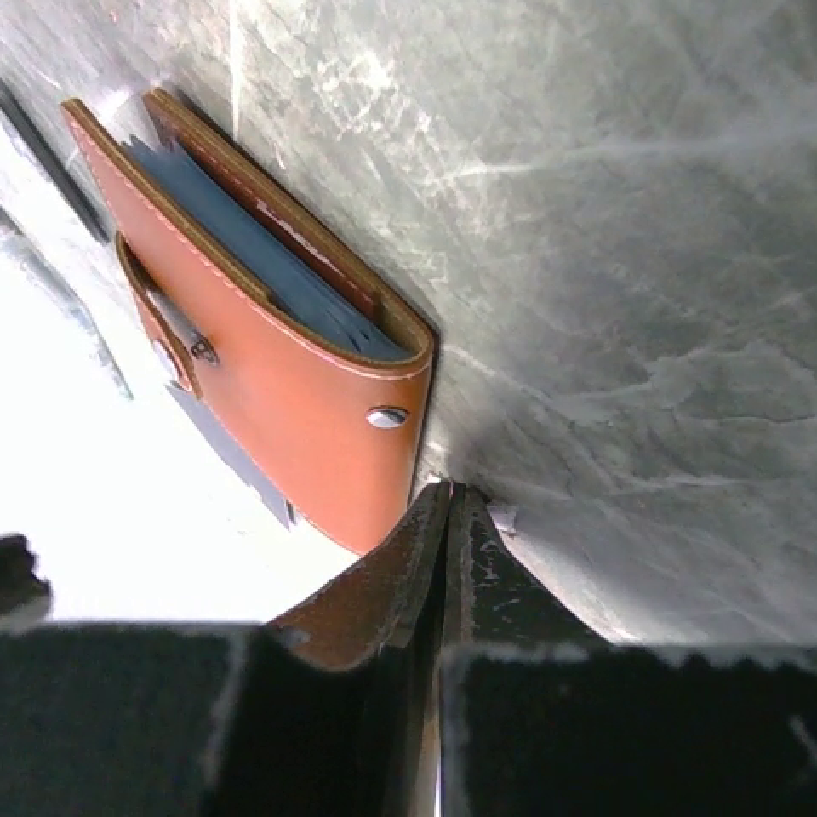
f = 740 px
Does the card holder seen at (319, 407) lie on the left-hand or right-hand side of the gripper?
Left, no doubt.
